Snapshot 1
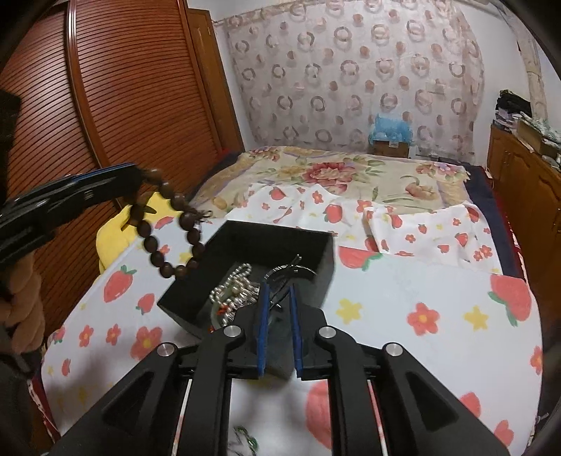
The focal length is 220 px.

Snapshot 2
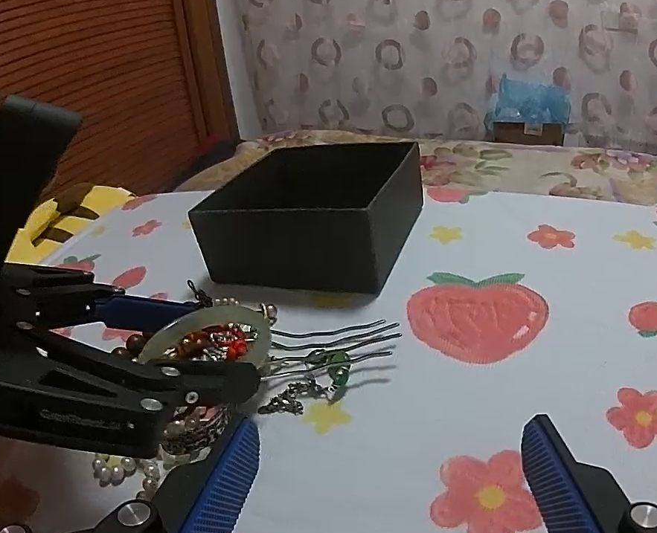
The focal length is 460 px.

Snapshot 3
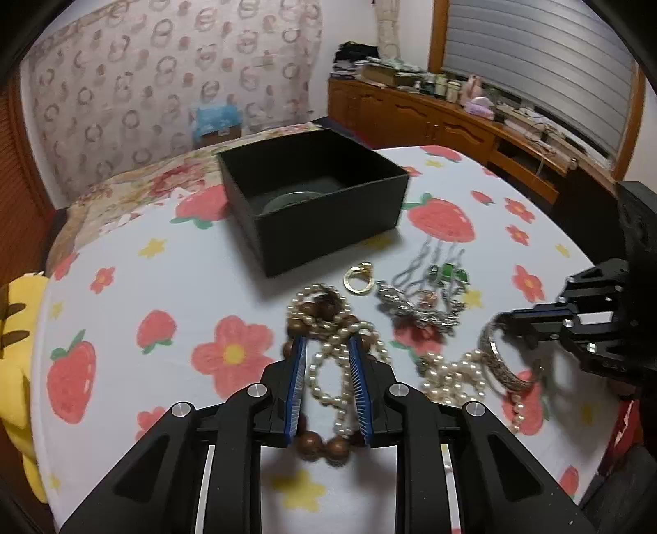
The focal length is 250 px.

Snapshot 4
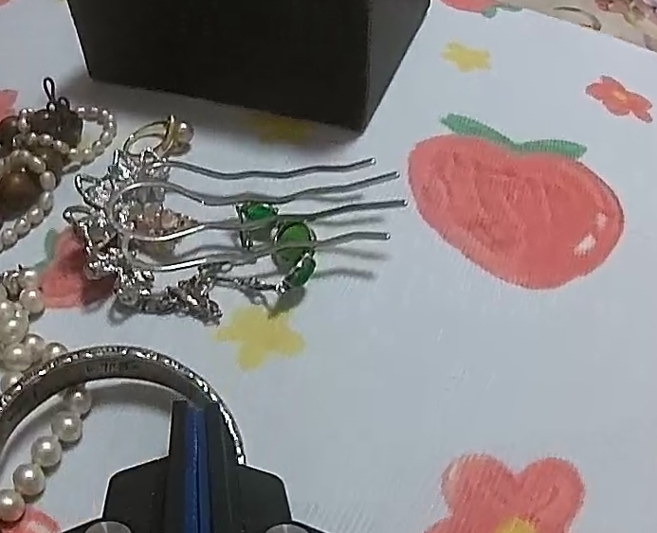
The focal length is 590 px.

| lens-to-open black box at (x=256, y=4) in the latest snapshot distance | 18.5cm |
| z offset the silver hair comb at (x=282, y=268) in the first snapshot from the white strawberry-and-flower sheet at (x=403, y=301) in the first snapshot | 4.7cm |
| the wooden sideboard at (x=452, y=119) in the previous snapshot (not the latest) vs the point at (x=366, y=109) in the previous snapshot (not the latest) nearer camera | the wooden sideboard at (x=452, y=119) in the previous snapshot (not the latest) |
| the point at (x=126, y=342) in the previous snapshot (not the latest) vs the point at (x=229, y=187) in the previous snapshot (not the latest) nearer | the point at (x=126, y=342) in the previous snapshot (not the latest) |
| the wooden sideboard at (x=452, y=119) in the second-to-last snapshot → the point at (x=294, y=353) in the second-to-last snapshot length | 148.8cm |
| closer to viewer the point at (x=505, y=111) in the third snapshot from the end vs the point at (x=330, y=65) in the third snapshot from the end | the point at (x=505, y=111) in the third snapshot from the end |
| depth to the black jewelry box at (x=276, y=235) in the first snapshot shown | 22.5cm |
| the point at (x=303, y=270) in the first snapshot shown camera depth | 23.0cm |
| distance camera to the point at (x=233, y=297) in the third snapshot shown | 17.2cm |
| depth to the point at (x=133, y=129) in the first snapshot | 70.9cm |
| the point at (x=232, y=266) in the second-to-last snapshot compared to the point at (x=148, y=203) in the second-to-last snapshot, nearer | the point at (x=232, y=266) in the second-to-last snapshot |
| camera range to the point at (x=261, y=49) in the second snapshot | 221.5cm |
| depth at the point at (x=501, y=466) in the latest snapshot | 13.1cm |
